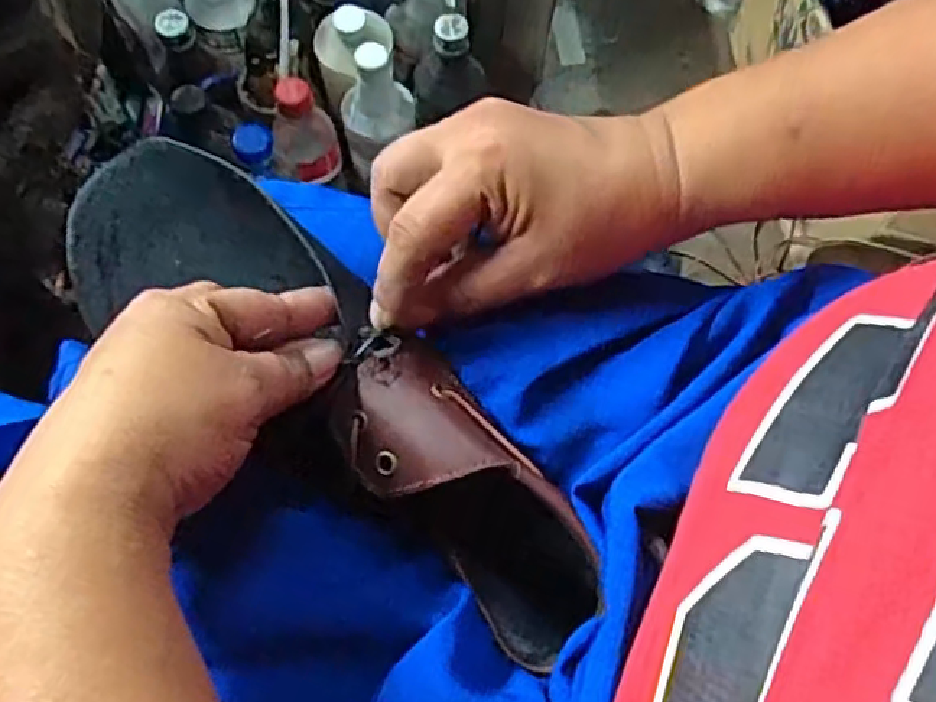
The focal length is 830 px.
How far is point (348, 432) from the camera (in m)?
0.310
